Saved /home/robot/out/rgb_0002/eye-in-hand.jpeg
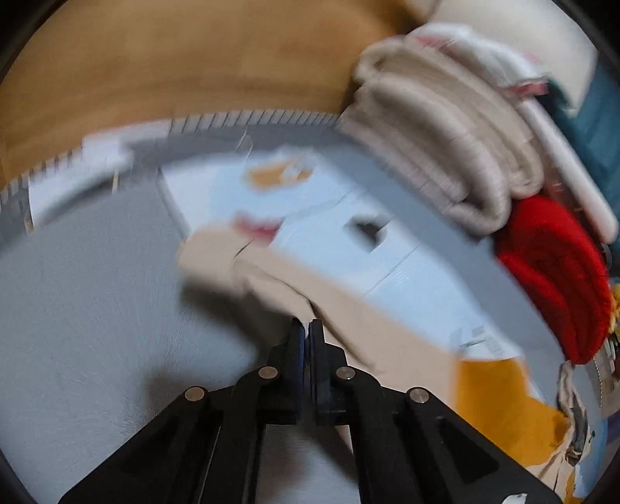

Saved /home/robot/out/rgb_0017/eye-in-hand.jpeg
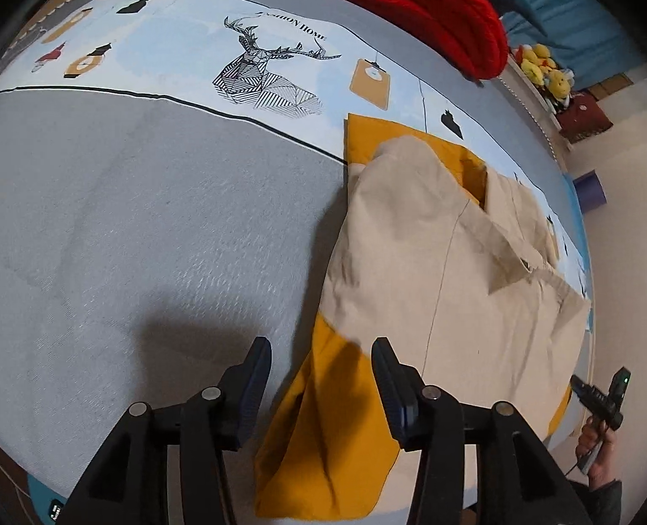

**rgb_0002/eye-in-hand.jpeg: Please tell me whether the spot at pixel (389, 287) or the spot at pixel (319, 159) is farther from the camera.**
The spot at pixel (319, 159), I'd say.

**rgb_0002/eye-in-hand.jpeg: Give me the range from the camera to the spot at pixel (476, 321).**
Looks like 30.8 cm.

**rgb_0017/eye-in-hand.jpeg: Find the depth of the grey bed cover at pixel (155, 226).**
I'd estimate 15.7 cm.

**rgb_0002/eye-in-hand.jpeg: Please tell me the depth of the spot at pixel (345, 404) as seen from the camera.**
Somewhere near 6.7 cm.

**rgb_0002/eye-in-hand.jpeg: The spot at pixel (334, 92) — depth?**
Somewhere near 60.0 cm.

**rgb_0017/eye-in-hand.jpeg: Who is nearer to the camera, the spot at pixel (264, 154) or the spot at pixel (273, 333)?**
The spot at pixel (273, 333), it seems.

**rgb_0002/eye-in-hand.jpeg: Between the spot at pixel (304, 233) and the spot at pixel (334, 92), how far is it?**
Around 58.0 cm.

